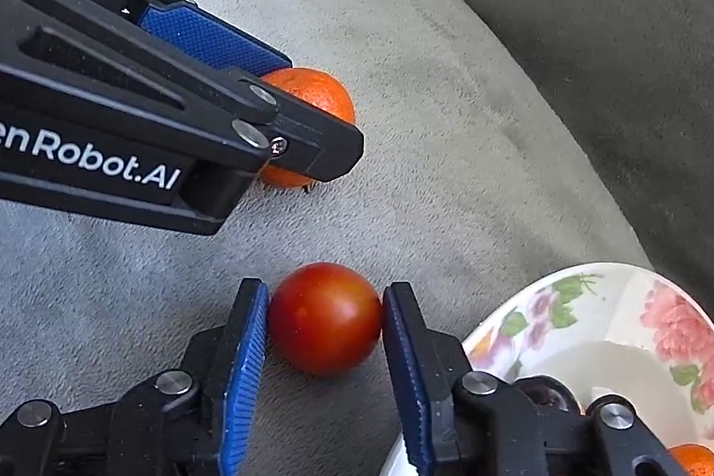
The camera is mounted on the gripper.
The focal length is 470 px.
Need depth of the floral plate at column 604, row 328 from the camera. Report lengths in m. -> About 0.133 m.
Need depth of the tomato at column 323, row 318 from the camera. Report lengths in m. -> About 0.112 m.
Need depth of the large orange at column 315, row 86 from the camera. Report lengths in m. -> About 0.142 m.
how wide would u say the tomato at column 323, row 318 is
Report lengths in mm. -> About 30 mm.
